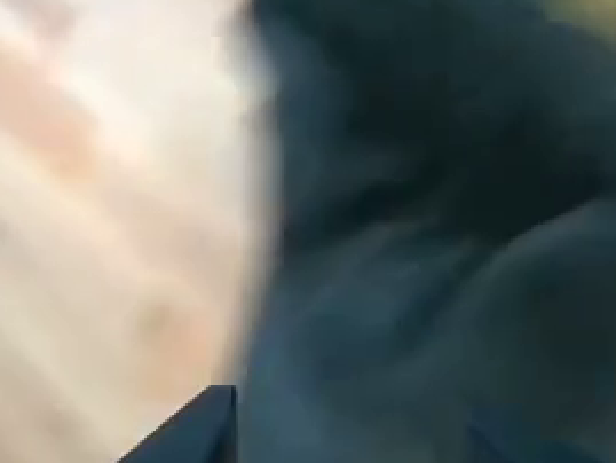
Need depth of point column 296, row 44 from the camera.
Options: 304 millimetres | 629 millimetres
304 millimetres
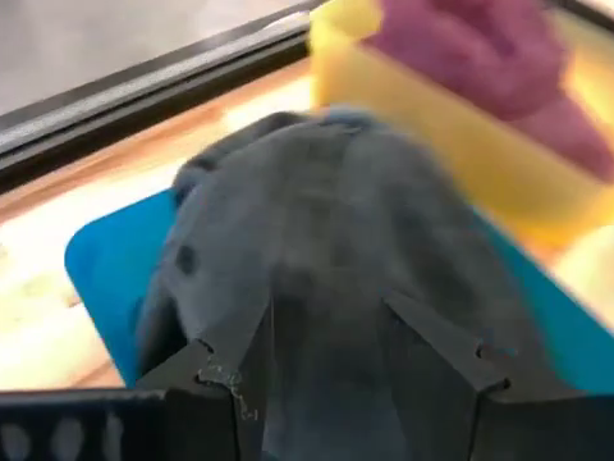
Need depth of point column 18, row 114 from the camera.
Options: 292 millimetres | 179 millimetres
292 millimetres
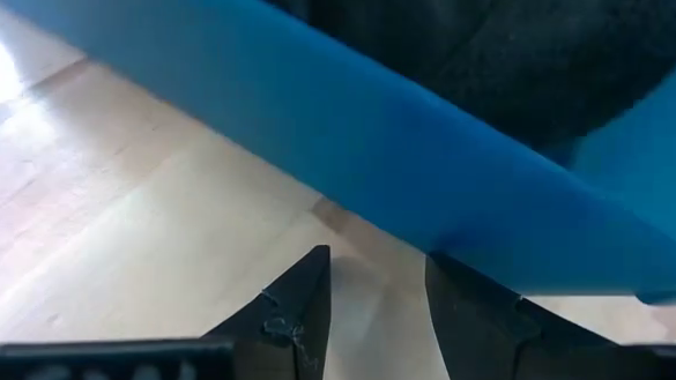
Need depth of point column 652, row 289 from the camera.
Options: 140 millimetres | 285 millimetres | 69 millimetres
69 millimetres
